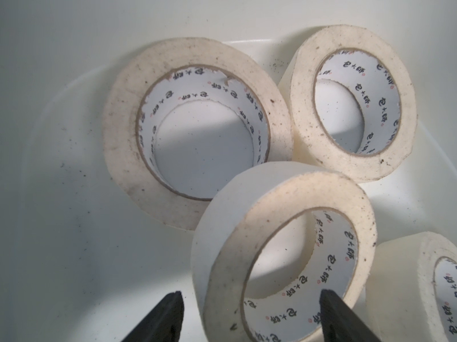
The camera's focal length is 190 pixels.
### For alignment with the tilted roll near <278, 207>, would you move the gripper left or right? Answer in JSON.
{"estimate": "right"}

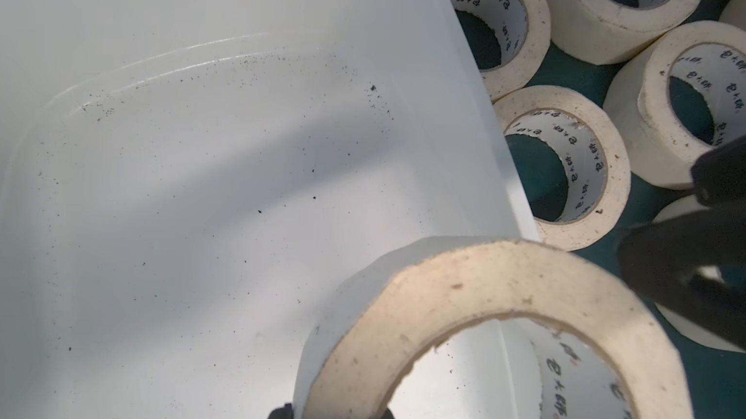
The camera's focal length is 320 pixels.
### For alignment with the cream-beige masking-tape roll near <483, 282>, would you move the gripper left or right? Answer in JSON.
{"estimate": "right"}

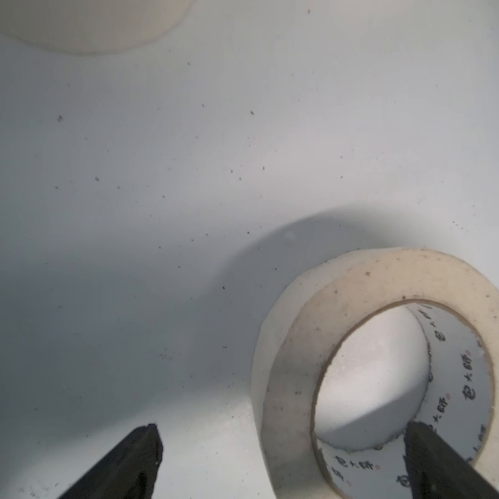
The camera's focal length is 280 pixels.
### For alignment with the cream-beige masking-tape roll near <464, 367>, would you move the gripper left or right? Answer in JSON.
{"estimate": "right"}

